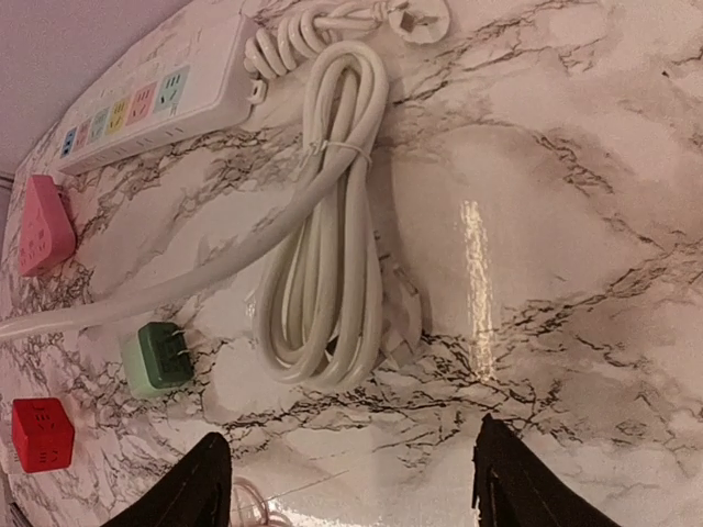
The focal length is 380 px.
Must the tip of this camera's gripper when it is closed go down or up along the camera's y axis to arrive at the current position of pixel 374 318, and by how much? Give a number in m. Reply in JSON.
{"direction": "up", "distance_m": 0.030}

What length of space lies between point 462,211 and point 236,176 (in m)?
0.14

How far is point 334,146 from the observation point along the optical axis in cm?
16.0

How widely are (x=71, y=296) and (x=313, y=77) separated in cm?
33.9

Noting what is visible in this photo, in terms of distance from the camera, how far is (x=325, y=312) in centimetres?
14.0

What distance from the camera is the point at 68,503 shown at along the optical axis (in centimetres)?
31.2

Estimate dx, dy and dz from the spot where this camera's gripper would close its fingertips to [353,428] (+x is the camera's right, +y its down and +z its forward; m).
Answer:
(0.004, 0.028, 0.075)

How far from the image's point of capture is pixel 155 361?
0.20 m

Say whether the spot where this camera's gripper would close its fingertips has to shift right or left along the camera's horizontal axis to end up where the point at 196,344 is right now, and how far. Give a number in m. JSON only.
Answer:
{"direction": "left", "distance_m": 0.094}

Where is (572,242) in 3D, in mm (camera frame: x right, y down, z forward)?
(95, -8, 136)

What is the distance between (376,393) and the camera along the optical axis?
0.17m

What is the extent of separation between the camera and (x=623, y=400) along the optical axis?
0.12 meters

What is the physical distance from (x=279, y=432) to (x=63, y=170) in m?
0.38

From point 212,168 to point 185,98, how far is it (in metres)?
0.05

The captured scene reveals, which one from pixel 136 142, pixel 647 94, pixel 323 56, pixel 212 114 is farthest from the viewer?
pixel 136 142

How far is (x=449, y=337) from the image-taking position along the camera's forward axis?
0.509ft

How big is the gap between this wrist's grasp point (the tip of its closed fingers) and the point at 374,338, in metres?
0.05

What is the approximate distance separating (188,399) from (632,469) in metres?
0.25

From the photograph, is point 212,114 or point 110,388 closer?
point 212,114

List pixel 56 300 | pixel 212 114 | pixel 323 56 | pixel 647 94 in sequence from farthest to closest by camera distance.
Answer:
pixel 56 300 > pixel 212 114 > pixel 323 56 > pixel 647 94

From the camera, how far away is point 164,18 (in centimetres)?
34.4

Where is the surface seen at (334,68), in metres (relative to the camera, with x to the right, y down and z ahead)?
(-0.004, -0.096, 0.173)

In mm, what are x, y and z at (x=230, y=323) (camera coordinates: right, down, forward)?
(-66, 36, 214)

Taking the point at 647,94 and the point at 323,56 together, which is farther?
the point at 323,56

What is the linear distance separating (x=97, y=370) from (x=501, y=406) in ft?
1.07

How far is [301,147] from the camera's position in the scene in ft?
0.68

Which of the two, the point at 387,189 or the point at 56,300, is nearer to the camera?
the point at 387,189
